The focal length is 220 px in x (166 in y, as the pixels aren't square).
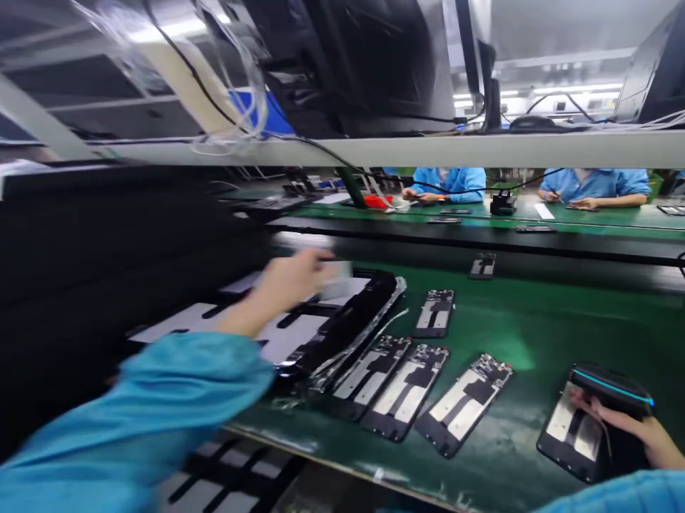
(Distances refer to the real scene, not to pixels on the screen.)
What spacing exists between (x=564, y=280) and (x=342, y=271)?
1.790ft

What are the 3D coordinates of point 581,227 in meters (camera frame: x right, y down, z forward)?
(0.921, -0.175, 0.634)

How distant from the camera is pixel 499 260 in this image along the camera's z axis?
0.602m

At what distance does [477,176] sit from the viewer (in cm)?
115.9

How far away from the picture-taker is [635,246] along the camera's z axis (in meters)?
0.465

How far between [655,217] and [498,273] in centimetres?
96.5

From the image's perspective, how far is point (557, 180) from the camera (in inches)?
36.12

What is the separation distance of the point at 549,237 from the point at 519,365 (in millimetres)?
707

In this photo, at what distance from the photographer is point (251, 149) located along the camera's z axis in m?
0.545

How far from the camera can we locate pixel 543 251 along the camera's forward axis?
22.33 inches

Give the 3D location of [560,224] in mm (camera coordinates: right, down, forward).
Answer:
(846, -194, 691)

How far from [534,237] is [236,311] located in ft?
2.895

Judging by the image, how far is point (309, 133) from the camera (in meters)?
0.540

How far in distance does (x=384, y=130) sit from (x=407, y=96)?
11.7cm

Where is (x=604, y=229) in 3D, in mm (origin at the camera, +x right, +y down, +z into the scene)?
(1033, -164, 591)

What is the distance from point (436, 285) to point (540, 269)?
31.6 centimetres

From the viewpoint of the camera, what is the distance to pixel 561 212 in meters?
0.772

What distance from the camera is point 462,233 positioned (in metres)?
1.015
